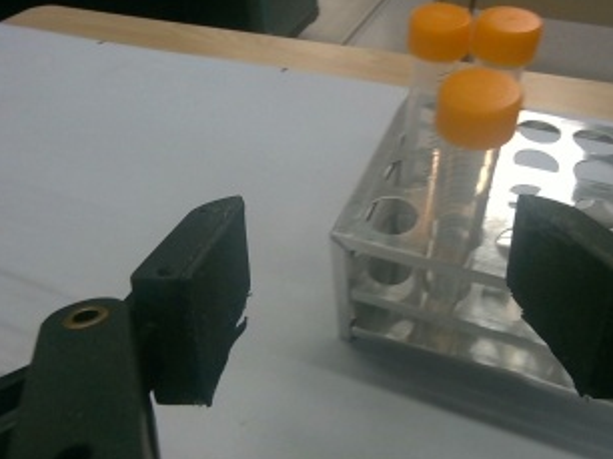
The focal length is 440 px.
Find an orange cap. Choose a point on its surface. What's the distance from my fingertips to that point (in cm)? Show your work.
Where the fingertips would meet: at (382, 255), depth ≈ 11.2 cm
Orange cap: at (441, 21), depth ≈ 14.2 cm
Ahead = object depth - fingertip depth = 14.2 - 11.2 = 3.0 cm
Right of the fingertips ≈ 2.2 cm
Down from the fingertips ≈ -7.5 cm
Straight-line distance = sqrt(ahead^2 + right^2 + down^2) = sqrt(3.0^2 + 2.2^2 + (-7.5)^2) = 8.4 cm
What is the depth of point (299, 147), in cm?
30.7
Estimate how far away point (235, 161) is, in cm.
29.7
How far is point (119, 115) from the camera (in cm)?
33.8
